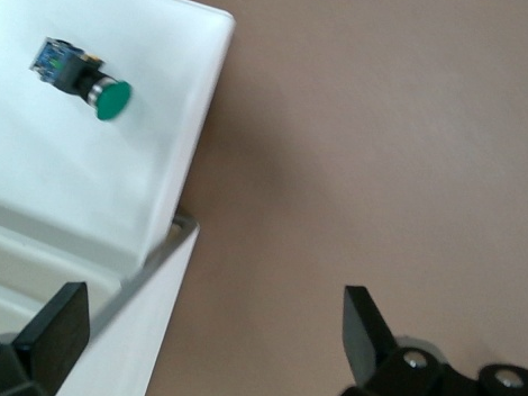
> Which thirds line would the drawer located at [23, 171] have to cross the centre of the frame to reach: left or right?
right
> In a selfie-style mirrored version of this photo, is the drawer located at [23, 171] on the right side?
yes
